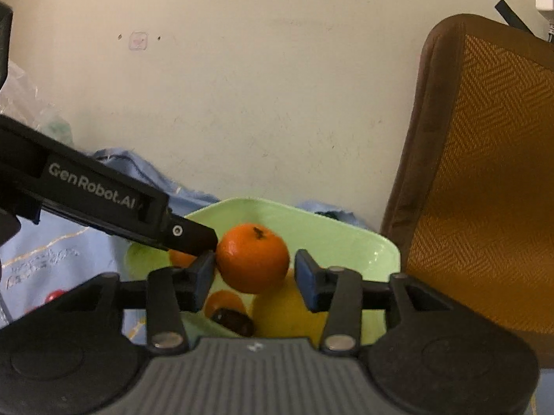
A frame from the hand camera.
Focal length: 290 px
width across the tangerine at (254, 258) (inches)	1.4
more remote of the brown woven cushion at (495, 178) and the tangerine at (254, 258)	brown woven cushion
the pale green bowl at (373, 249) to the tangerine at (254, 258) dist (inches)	5.9
